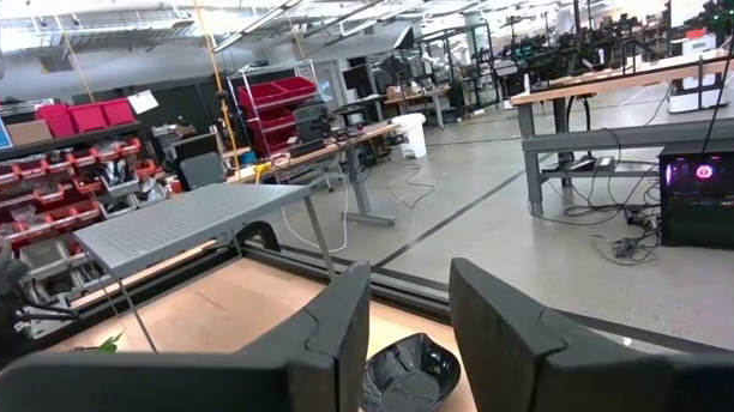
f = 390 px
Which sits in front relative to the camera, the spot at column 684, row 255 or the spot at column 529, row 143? The spot at column 684, row 255.
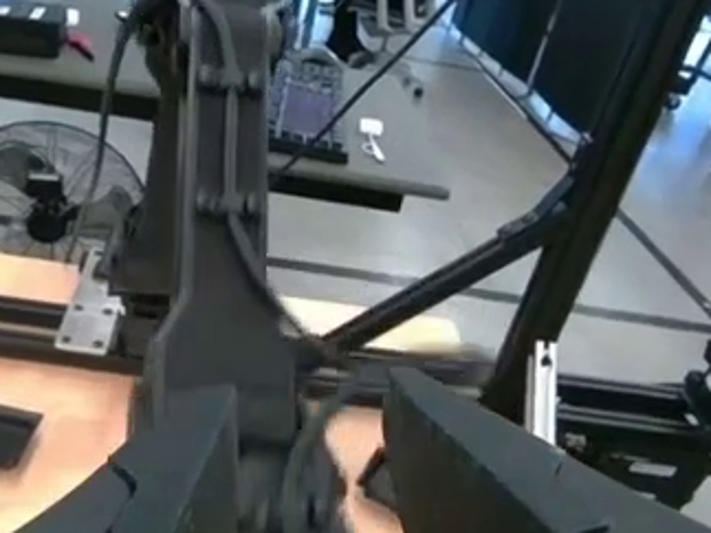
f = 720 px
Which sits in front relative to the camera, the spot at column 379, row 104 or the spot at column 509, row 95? The spot at column 379, row 104.
